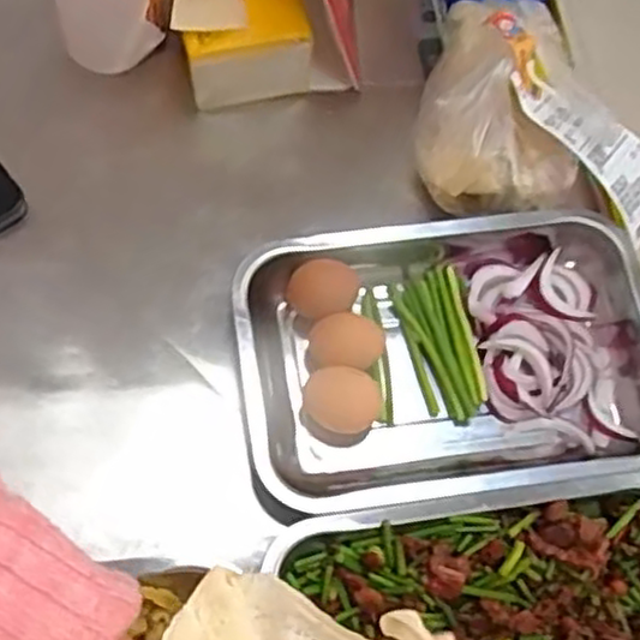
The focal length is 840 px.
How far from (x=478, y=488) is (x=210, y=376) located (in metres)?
0.21

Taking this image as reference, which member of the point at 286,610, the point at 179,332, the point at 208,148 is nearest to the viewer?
the point at 286,610

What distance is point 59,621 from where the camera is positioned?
318 mm

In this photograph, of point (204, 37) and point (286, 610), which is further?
point (204, 37)

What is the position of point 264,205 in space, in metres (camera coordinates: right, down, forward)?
(-0.045, -0.090, 0.679)

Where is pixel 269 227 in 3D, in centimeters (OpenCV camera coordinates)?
(-4.1, -7.1, 66.9)

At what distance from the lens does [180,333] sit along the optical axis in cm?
62.6

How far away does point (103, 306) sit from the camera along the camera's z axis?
2.052 ft

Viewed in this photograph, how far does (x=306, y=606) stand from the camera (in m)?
0.33

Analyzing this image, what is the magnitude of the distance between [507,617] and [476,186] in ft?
1.04

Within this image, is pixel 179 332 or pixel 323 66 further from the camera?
pixel 323 66

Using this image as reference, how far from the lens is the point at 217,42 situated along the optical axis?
649 millimetres

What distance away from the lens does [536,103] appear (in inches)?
26.39

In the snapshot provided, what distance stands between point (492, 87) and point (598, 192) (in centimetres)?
11.3

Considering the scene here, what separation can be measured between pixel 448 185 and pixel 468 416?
0.18 meters

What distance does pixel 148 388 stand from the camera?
2.007 feet

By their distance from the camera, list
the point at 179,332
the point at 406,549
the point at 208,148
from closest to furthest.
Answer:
the point at 406,549
the point at 179,332
the point at 208,148

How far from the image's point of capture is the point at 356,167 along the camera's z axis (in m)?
0.72

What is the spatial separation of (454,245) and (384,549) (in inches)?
9.51

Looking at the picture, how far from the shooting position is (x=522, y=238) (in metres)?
0.67

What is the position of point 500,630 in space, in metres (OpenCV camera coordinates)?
(0.115, 0.199, 0.533)

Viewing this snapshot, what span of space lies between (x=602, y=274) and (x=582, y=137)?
0.342 feet

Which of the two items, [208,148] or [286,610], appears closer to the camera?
[286,610]
